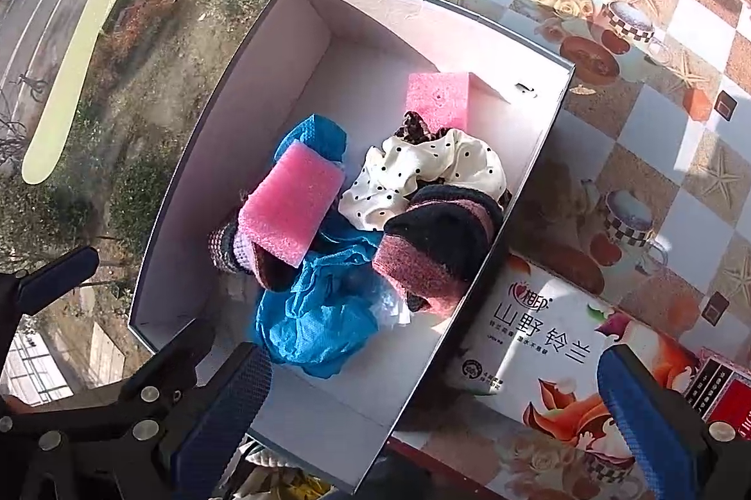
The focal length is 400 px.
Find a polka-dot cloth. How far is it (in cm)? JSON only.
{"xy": [429, 173], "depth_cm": 22.1}
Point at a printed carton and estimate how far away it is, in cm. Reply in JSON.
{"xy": [557, 340], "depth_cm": 21.7}
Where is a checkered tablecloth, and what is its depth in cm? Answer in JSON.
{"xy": [717, 51], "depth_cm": 26.6}
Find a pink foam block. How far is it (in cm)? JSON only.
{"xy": [291, 208], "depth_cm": 21.5}
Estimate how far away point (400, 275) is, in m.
0.183
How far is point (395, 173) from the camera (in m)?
0.218
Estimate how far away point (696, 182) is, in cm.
26.8
